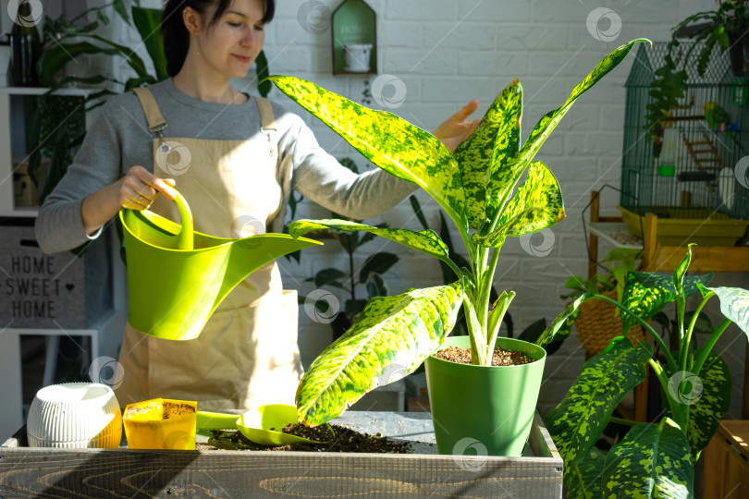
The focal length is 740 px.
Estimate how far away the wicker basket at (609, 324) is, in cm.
206.2
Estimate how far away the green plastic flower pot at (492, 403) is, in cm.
89.3
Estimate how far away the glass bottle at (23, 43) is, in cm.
233.2
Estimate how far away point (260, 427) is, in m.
1.020
